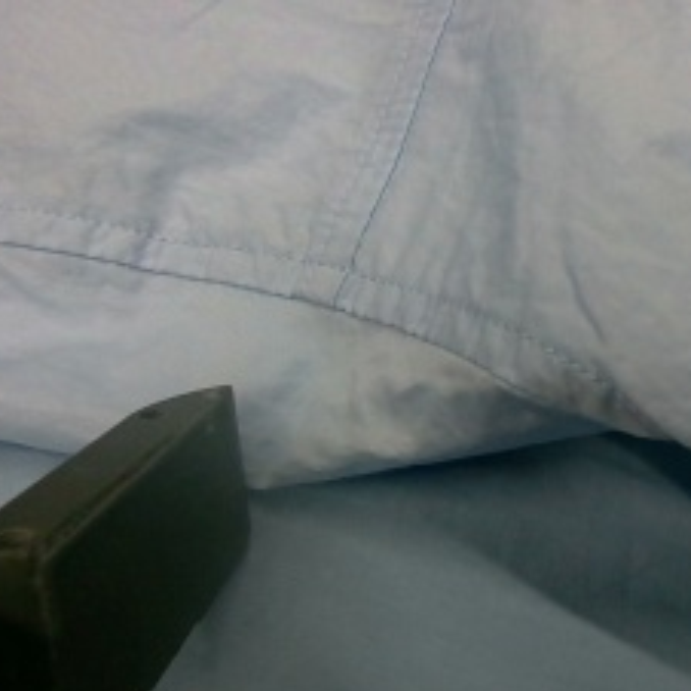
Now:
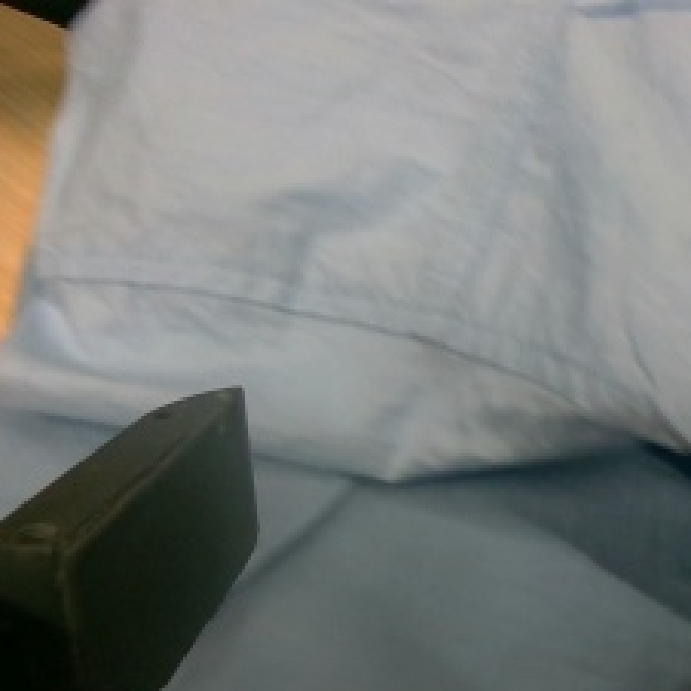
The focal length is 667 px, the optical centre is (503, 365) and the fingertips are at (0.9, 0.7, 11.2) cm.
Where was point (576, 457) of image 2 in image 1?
[505, 449]
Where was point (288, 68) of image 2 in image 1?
out of view
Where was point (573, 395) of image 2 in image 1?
[496, 364]
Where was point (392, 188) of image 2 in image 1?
[280, 109]
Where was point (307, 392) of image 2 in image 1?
[160, 373]
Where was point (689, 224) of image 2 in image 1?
[654, 118]
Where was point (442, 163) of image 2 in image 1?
[343, 78]
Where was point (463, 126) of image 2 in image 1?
[371, 31]
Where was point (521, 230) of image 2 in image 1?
[437, 152]
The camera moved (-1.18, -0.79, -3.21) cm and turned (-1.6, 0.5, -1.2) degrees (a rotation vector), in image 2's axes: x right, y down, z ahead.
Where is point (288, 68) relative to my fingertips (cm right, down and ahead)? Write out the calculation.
In image 1: out of view, so can't triangulate
Depth ≈ 15.8 cm
Right of the camera = (x - centre x) * depth / focal length = (288 - 503) * 15.8 / 667 = -5.1 cm
Down from the camera = (y - centre y) * depth / focal length = (68 - 365) * 15.8 / 667 = -7.0 cm
From the fingertips = (right, down, depth) - fingertips = (-5.1, -7.0, 15.8) - (0.9, 0.7, 11.2) = (-6.0, -7.7, 4.6) cm
Between the fingers? no
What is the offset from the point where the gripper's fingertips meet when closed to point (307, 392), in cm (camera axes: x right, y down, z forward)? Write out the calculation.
In image 1: (160, 373)
Lens distortion: small
Without the rotation = (160, 373) rotated by (1.6, -0.5, 1.2) degrees = (153, 347)
Disparity in x = 153 - 307 = -154 px
Pixels from centre = 153 - 503 = -350 px
Depth = (focal length * move right - pixels from centre * move ahead) / disparity = (667 * (-1.18) - (-350) * (-3.21)) / (-154) = (-787.06 - 1123.5) / (-154) = -1910.56 / (-154) = 12.4 cm
Right of the camera = (x - centre x) * depth / focal length = (307 - 503) * 12.4 / 667 = -3.6 cm
Down from the camera = (y - centre y) * depth / focal length = (392 - 365) * 12.4 / 667 = 0.5 cm
From the fingertips = (right, down, depth) - fingertips = (-3.6, 0.5, 12.4) - (0.9, 0.7, 11.2) = (-4.5, -0.2, 1.2) cm
Between the fingers? maybe
